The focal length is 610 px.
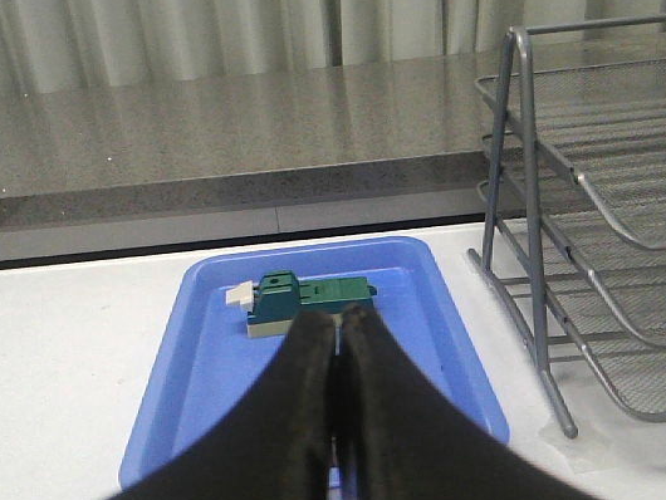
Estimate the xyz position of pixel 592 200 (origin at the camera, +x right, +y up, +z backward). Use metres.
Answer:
(0.155, 0.030, -0.370)

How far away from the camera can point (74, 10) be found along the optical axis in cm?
121.6

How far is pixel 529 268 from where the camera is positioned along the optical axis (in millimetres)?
479

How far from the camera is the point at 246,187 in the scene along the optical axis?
2.406 feet

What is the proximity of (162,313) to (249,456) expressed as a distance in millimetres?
596

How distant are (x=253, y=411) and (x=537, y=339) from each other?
0.44 meters

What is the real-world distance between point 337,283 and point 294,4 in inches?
31.67

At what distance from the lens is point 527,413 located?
475 mm

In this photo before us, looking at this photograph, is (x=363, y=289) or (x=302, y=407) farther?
(x=363, y=289)

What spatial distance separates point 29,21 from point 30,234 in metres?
0.65

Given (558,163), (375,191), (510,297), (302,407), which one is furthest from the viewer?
(375,191)

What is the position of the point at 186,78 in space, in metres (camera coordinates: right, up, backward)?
(-0.301, 0.352, -1.248)

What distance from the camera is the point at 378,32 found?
125.0 cm

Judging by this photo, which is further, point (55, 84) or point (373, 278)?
point (55, 84)

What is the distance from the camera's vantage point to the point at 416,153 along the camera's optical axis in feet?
2.40

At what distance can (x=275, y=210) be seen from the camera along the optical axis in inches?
29.64

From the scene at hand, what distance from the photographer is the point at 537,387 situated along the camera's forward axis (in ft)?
1.64

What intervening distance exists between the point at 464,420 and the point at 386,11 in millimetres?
1249

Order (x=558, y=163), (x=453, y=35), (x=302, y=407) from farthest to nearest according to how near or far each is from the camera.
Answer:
(x=453, y=35) > (x=558, y=163) > (x=302, y=407)

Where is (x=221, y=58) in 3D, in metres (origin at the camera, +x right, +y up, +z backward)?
(-0.233, 0.402, -1.271)

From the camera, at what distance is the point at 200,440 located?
0.08 meters

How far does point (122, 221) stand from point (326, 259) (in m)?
0.26

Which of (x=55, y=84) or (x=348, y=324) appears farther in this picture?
(x=55, y=84)
